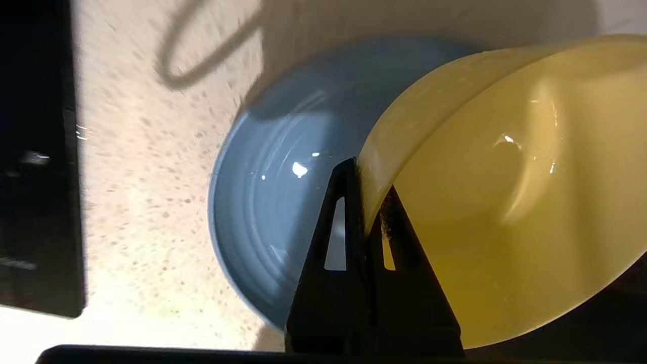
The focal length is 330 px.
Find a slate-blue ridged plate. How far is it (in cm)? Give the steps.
Location: (272, 182)
Edge pixels: (225, 274), (387, 39)
Size in the image = √((387 - 225)² + (274 - 39)²) = 285 px
Real size ≈ 15.6 cm
Depth = focal length · real size / size in the image = 330 · 15.6 / 285 = 18.1 cm
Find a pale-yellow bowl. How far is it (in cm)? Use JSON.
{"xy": [505, 202], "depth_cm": 16.3}
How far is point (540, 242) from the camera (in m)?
0.152
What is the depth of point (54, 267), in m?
0.219
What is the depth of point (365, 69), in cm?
16.4
